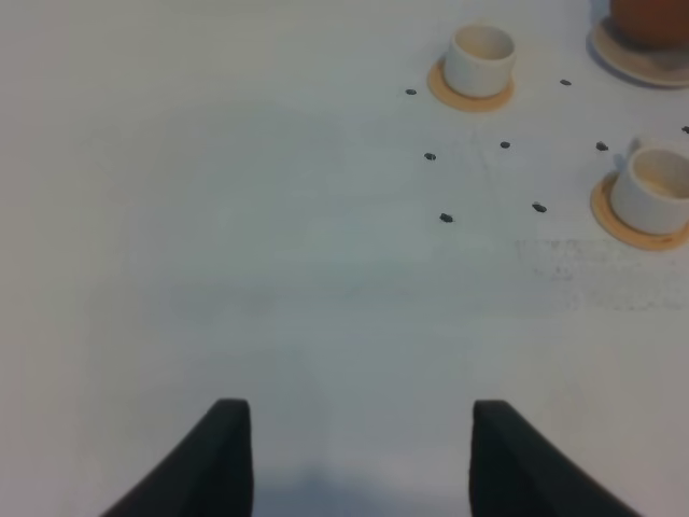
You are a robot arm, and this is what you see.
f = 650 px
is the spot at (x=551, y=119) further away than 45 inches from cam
Nope
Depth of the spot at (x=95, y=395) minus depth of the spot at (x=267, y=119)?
-5.5 inches
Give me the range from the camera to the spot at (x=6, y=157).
17.0 inches
